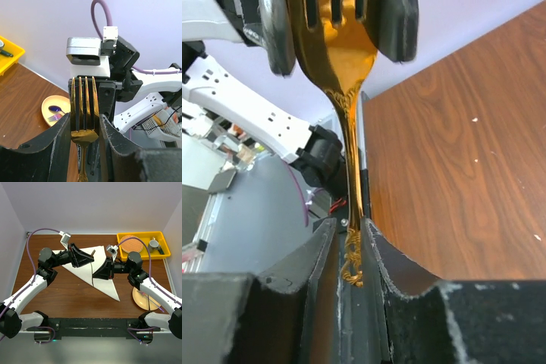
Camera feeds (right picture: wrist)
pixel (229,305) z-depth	38 millimetres
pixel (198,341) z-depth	30 millimetres
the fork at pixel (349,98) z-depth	99 millimetres
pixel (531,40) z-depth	549 millimetres
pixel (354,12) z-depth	87 millimetres
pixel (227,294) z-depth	37 millimetres
